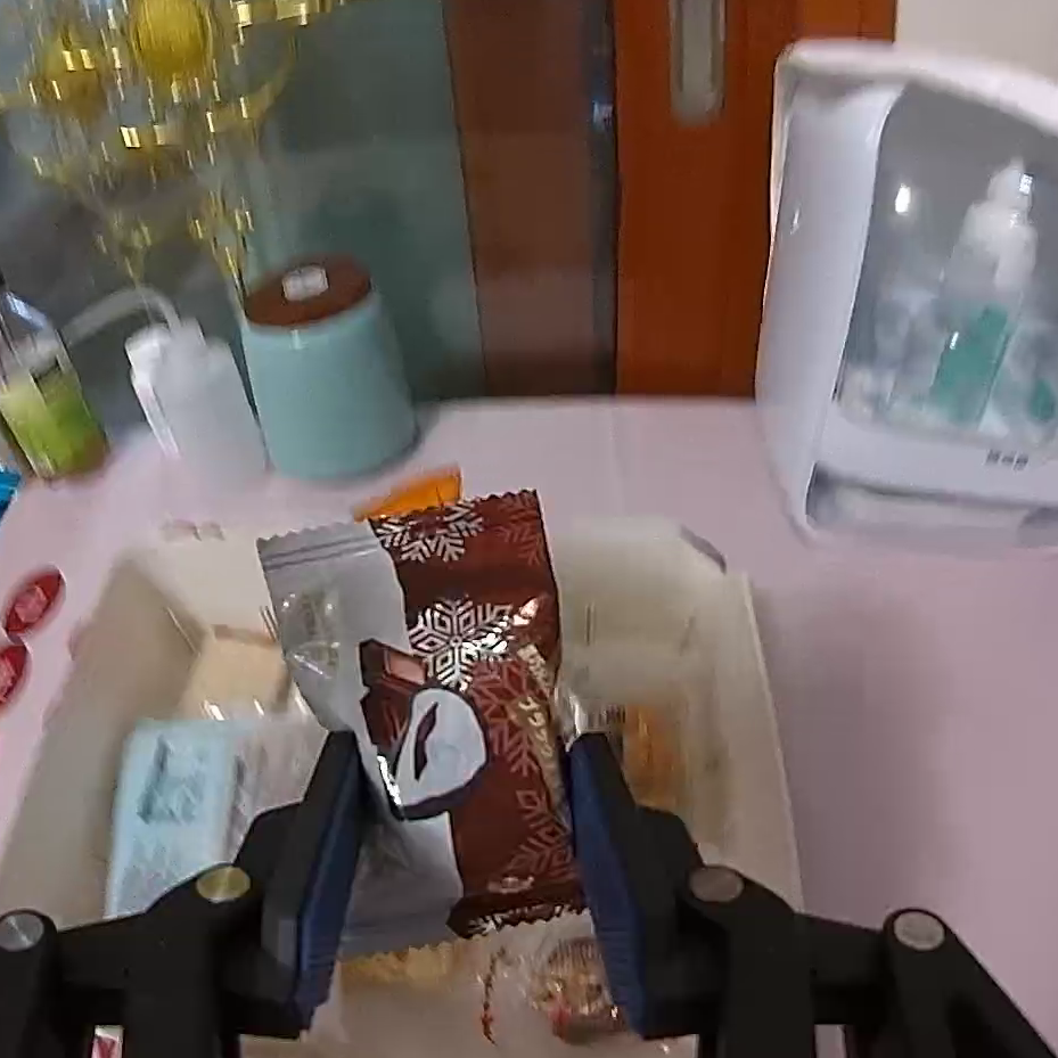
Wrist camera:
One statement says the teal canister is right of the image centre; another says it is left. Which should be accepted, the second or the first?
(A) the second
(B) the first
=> A
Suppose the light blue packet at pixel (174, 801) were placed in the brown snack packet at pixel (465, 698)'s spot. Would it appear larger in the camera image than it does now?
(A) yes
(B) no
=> A
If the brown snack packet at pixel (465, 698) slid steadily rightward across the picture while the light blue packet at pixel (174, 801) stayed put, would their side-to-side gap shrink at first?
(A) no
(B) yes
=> A
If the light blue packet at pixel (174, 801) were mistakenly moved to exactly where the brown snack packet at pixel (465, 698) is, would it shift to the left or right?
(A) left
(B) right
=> B
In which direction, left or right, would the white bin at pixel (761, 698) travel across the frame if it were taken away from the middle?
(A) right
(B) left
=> A
